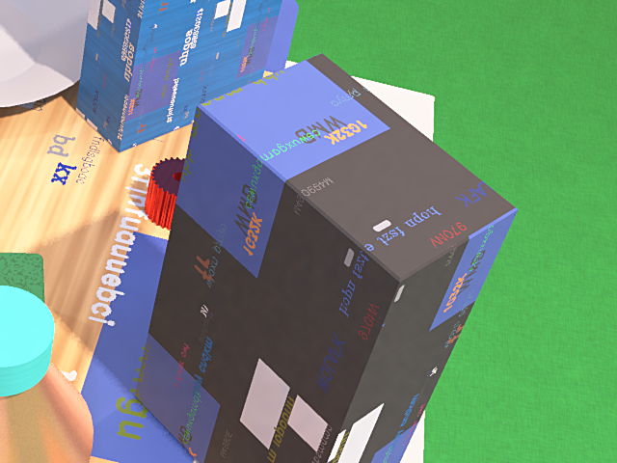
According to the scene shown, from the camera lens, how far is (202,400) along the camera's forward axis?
1.689 feet

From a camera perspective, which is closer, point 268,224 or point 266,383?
point 268,224

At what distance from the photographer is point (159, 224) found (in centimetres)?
63.0

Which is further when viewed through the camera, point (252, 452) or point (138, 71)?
point (138, 71)

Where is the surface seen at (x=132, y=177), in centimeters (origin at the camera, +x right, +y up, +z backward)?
(-8.9, 2.8, -65.1)

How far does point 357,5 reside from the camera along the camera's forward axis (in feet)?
6.393

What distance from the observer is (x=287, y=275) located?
17.47 inches

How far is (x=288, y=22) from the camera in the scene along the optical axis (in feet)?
2.559

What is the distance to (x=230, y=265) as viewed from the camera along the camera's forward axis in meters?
0.465

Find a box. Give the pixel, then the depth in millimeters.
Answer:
[312, 274], 434 millimeters

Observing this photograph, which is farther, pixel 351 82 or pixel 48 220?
pixel 48 220

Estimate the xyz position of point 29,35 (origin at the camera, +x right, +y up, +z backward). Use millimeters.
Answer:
(-154, 108, -708)

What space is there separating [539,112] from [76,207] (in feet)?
4.326

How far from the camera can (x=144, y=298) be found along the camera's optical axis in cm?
59.5

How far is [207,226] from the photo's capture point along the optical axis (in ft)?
1.530

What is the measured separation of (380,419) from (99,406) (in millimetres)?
132

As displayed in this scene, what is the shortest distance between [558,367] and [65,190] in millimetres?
975

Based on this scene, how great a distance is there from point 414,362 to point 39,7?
361mm
